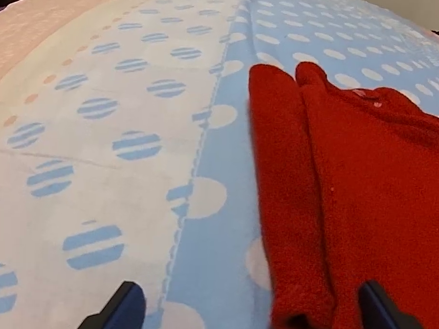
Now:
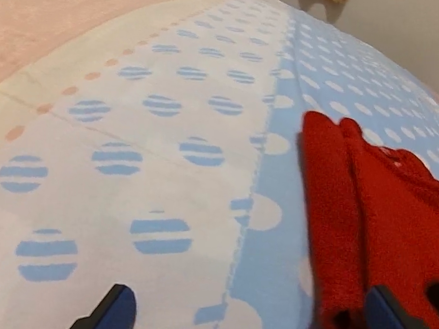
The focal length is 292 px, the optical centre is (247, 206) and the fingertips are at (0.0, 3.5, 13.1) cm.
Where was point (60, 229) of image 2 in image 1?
[3, 262]
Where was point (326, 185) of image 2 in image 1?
[276, 147]
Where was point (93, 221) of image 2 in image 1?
[30, 247]
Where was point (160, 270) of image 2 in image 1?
[93, 283]
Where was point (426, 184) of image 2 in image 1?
[415, 121]
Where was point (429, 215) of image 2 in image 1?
[423, 157]
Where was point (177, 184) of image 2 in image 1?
[110, 187]
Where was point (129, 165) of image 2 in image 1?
[62, 181]
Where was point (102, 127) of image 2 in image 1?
[37, 149]
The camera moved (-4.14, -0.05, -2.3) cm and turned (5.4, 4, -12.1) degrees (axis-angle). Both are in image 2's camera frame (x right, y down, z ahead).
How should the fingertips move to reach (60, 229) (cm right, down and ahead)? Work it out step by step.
In image 1: (3, 262)
Lens distortion: too large to triangulate
Estimated depth ≈ 11.4 cm
Right of the camera ≈ -8.6 cm
Down from the camera ≈ 1.0 cm
Offset = (right, down, depth) - fingertips = (-8.6, 1.0, 11.4) - (0.0, 3.5, 13.1) = (-8.6, -2.5, -1.7) cm
If I closed now, would that point be between the fingertips? no
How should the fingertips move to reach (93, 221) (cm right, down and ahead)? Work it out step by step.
In image 1: (30, 247)
Lens distortion: too large to triangulate
Estimated depth ≈ 12.5 cm
Right of the camera ≈ -7.3 cm
Down from the camera ≈ 0.7 cm
Offset = (right, down, depth) - fingertips = (-7.3, 0.7, 12.5) - (0.0, 3.5, 13.1) = (-7.3, -2.8, -0.6) cm
If I closed now, would that point be between the fingertips? no
